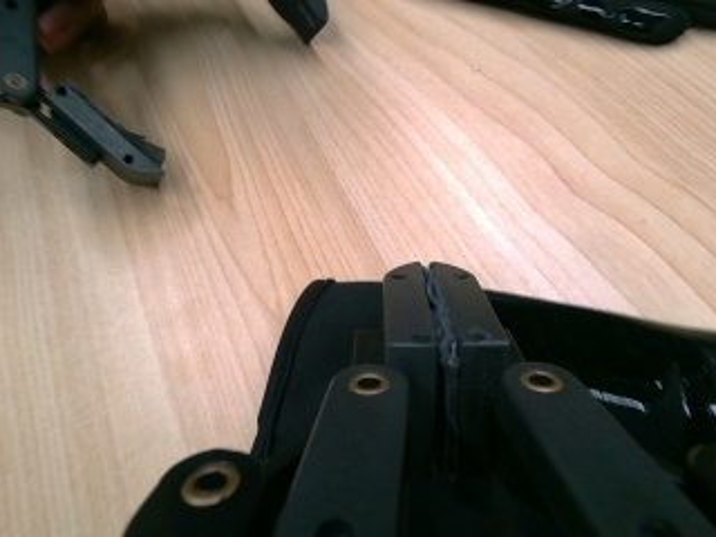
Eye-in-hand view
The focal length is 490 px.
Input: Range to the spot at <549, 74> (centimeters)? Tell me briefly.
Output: The spot at <549, 74> sits 19.5 centimeters from the camera.
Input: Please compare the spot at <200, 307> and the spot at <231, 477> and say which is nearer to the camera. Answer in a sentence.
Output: Of the spot at <200, 307> and the spot at <231, 477>, the camera is closer to the spot at <231, 477>.
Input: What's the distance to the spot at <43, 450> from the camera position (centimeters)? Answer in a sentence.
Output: Looking through the camera, the spot at <43, 450> is about 14.3 centimeters away.
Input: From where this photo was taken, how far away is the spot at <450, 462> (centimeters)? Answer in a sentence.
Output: The spot at <450, 462> appears at a camera distance of 7.9 centimeters.
